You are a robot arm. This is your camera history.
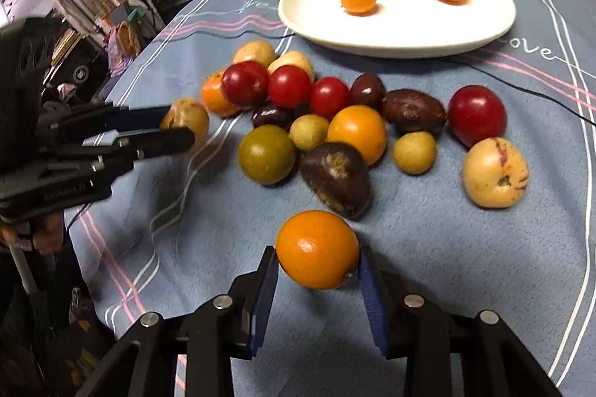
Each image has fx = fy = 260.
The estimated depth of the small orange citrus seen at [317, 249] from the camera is 10.4 centimeters.
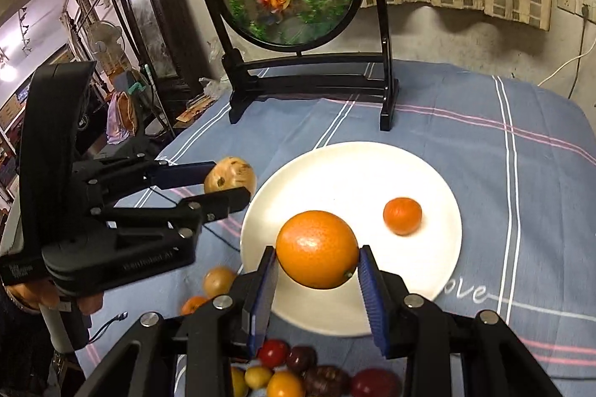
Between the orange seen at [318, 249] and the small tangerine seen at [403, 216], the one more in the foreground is the orange.
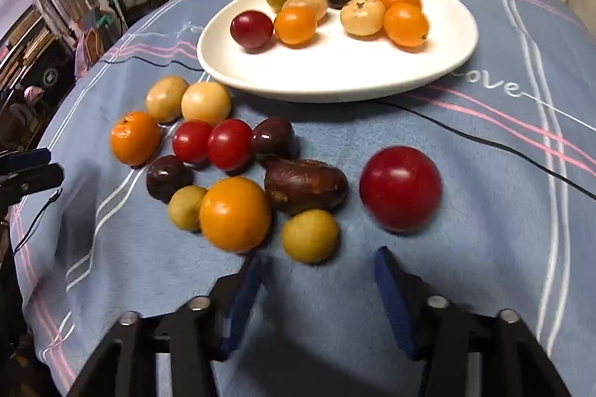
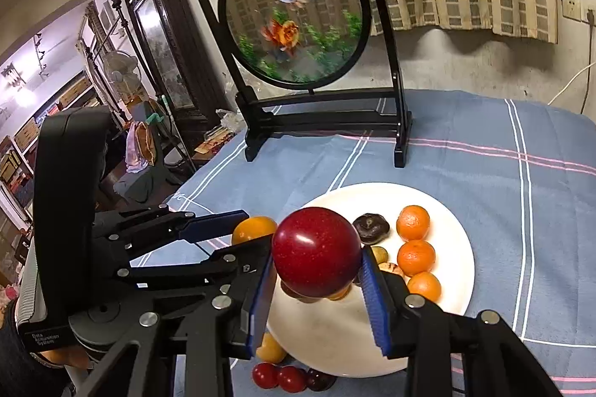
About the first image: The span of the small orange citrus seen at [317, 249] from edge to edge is 3.8 centimeters.
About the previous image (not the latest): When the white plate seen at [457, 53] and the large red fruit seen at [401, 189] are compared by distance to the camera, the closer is the large red fruit.
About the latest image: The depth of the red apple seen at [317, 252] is 9.8 centimeters.
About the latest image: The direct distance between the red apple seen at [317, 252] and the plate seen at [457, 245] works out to 23.3 centimeters.
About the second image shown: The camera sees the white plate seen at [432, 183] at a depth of 29.5 centimeters.
